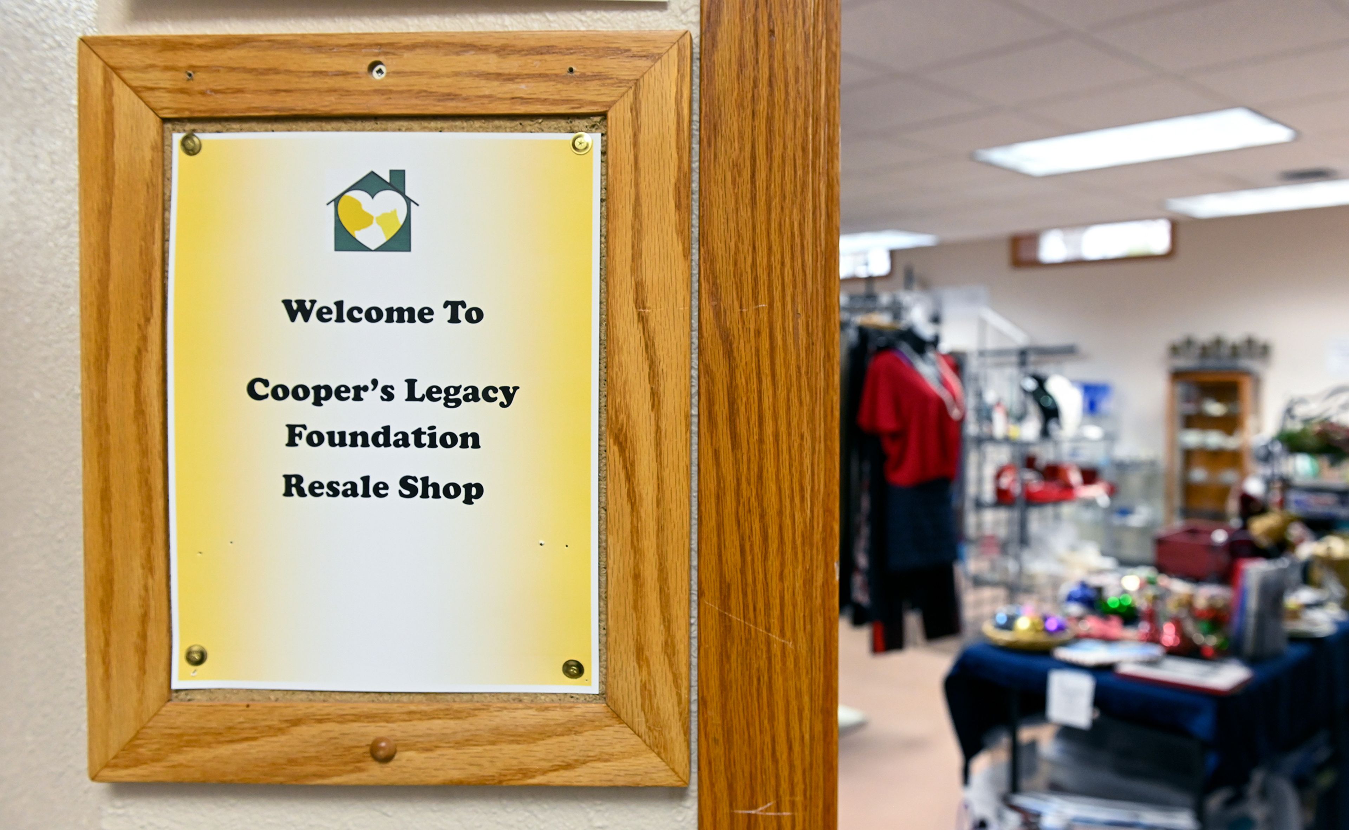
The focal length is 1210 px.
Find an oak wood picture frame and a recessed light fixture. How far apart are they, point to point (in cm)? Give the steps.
Oak wood picture frame: pixel (629, 447), depth ≈ 60.9 cm
Recessed light fixture: pixel (1139, 142), depth ≈ 457.2 cm
Gap across the image ≈ 205.9 cm
Depth gap = 457.2 - 60.9 = 396.3 cm
Total distance = sqrt(gap across the image^2 + depth gap^2) = sqrt(205.9^2 + 396.3^2) = 446.6 cm
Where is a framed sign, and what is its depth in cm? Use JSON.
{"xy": [388, 405], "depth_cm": 61.2}
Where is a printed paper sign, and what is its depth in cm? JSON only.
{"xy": [386, 412], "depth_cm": 61.2}
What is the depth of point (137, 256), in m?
0.61
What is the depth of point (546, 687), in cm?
61.2
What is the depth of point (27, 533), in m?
0.63
